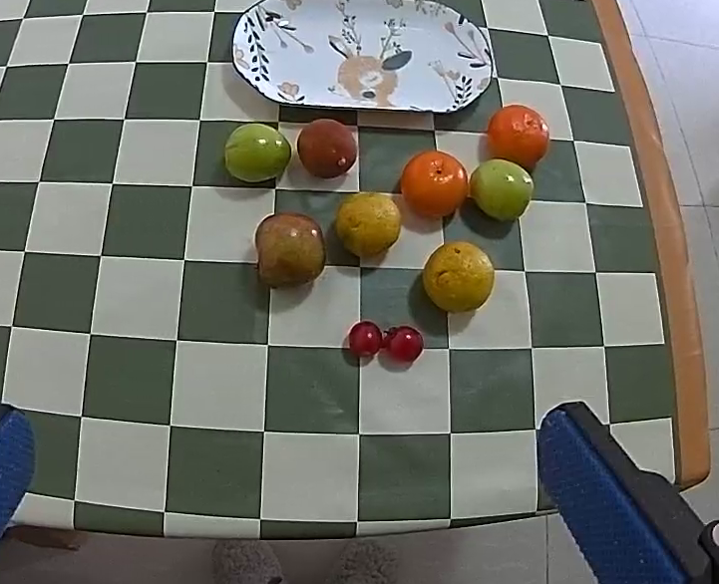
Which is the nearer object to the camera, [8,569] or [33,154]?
[33,154]

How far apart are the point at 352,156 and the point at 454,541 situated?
91.0cm

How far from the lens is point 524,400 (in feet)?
1.767

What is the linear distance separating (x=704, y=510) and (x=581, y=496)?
4.895 ft

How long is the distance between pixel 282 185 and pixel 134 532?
0.346 meters

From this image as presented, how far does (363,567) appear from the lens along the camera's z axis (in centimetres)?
108.5

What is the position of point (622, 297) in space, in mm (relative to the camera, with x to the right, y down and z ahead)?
(268, 11, 582)

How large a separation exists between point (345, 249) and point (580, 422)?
461 millimetres

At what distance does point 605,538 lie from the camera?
94 mm

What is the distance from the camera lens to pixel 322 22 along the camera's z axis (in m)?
0.625

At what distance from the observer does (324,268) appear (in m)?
0.554

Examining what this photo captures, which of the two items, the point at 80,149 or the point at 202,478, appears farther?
the point at 80,149

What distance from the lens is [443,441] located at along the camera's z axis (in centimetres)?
51.9

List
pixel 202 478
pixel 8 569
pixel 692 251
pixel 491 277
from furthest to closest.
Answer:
pixel 692 251 > pixel 8 569 > pixel 491 277 > pixel 202 478

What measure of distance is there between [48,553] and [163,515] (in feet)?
2.660

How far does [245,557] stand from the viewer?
1.066 m

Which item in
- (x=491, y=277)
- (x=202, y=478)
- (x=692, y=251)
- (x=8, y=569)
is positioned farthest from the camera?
(x=692, y=251)

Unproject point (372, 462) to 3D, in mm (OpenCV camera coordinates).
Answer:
(13, 146, 507)

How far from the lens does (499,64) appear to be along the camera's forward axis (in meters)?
0.652

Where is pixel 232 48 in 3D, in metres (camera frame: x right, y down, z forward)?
(-0.135, -0.265, 0.617)

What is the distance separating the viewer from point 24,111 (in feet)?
1.851

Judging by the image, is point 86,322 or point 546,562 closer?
point 86,322

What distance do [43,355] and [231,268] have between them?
192 mm
